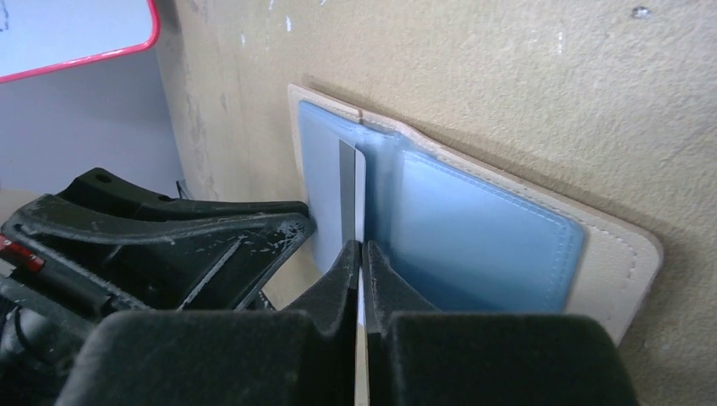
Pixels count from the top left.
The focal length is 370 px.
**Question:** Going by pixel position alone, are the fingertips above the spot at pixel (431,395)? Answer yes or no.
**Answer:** Yes.

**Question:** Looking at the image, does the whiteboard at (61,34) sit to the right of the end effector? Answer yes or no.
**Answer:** no

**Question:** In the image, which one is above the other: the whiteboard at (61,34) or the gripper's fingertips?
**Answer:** The whiteboard at (61,34).

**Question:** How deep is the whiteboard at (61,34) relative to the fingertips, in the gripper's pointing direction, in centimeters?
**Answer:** 29.5 cm forward.

